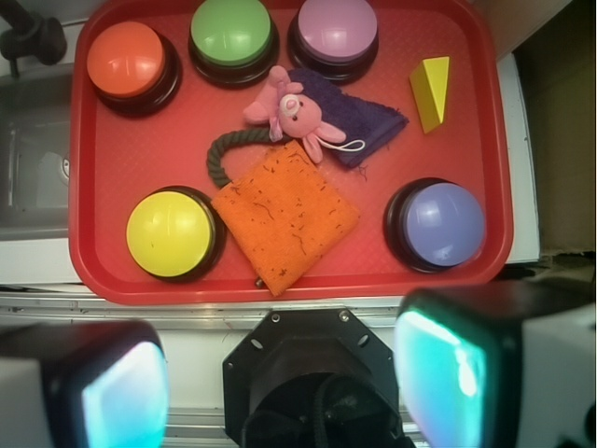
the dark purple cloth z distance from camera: 272 millimetres
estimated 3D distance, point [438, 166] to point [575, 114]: 143 millimetres
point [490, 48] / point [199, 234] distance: 334 millimetres
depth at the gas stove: Gas stove not found
